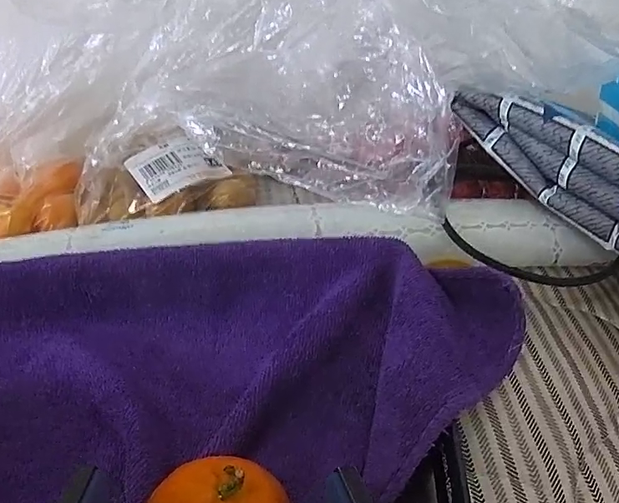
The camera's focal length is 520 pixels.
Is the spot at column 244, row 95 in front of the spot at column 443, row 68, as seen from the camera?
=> no
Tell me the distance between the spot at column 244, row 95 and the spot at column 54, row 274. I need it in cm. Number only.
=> 14.0
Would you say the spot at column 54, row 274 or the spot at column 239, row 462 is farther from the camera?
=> spot at column 54, row 274
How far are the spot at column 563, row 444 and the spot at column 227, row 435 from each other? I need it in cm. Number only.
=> 12.7
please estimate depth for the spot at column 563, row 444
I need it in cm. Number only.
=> 17.0
